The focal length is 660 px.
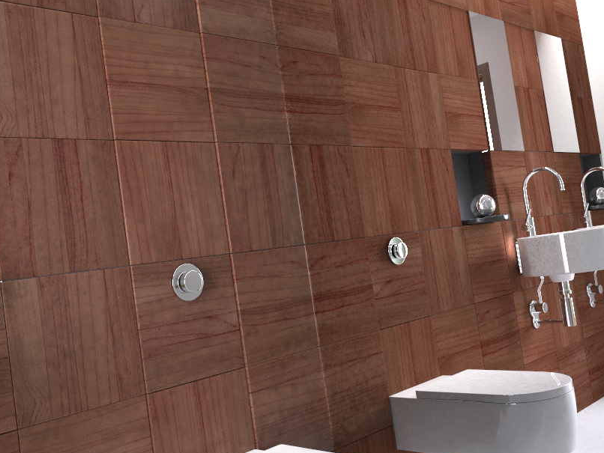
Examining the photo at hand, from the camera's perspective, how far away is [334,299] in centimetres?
199

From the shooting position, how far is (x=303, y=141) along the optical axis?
2.04 metres

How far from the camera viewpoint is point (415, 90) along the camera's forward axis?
5.72 ft

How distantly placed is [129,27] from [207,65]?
0.25 metres

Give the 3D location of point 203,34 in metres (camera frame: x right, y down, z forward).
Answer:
(-0.28, -0.55, 1.89)

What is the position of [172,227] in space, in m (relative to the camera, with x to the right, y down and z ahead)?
(-0.34, 0.00, 1.73)

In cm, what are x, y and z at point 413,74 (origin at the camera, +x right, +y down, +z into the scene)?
(29, -40, 174)

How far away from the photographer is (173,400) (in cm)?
167

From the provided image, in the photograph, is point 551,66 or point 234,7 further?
point 234,7

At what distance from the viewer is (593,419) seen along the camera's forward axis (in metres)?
1.48

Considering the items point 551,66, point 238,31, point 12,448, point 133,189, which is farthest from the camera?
point 238,31

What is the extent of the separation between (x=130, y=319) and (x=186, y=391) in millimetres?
243

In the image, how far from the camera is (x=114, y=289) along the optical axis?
160cm

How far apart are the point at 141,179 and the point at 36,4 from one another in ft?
1.57

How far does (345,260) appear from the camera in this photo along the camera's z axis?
1951 millimetres

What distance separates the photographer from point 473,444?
1691 millimetres

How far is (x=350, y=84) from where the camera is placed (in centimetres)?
189

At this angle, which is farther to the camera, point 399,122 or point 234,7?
point 234,7

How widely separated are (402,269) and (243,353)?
49 centimetres

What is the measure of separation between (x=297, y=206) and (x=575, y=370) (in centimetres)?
92

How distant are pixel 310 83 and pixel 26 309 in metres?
1.04

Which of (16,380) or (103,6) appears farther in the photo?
(103,6)

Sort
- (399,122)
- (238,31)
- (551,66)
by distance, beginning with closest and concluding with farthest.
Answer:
(551,66) < (399,122) < (238,31)
